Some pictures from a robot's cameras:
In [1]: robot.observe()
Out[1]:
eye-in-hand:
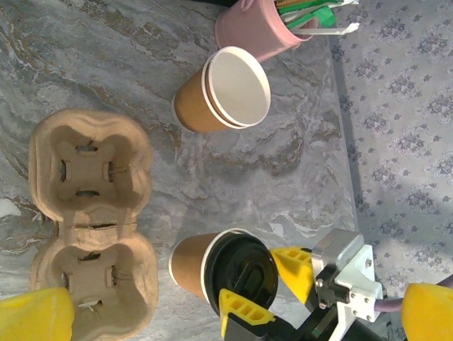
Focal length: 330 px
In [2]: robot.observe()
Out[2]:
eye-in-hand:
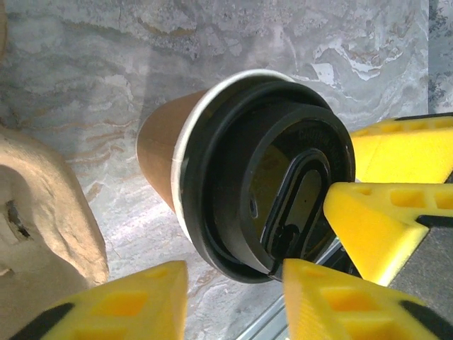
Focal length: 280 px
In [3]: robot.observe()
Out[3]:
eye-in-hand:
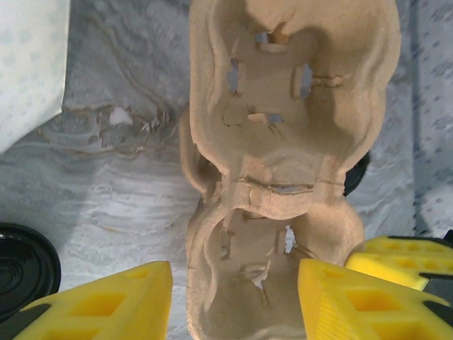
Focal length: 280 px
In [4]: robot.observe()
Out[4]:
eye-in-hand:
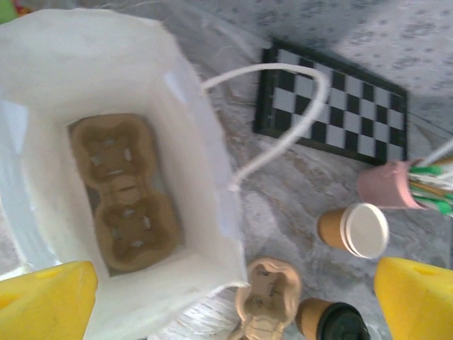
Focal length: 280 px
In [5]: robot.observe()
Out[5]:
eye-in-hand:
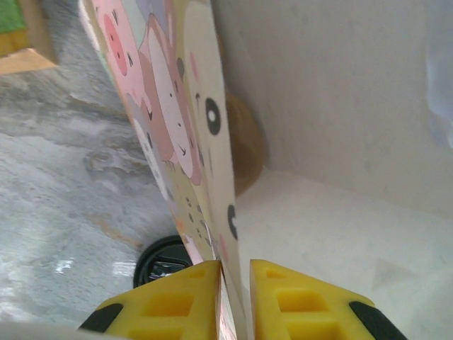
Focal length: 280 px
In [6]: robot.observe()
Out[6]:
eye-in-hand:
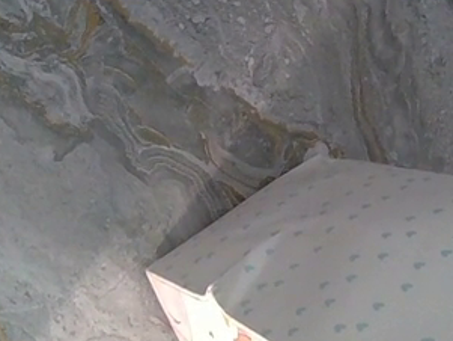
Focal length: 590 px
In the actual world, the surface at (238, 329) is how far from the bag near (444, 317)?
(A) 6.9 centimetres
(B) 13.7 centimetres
A
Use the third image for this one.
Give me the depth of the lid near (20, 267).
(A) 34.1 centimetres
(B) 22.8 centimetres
B
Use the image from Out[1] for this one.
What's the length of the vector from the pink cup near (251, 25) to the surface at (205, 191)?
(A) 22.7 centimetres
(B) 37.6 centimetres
A
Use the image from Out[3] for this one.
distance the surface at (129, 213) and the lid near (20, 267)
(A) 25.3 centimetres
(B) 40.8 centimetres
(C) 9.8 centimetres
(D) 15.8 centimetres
C
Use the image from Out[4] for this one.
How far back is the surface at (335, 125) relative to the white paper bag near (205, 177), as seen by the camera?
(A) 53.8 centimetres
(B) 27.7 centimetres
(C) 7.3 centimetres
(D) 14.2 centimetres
B
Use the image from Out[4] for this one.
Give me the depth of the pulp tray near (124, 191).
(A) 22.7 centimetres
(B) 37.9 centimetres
B
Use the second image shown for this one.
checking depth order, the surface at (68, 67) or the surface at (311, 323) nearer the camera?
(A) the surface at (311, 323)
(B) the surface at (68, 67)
A
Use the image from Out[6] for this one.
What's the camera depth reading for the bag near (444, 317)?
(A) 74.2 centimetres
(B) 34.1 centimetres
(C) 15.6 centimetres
C
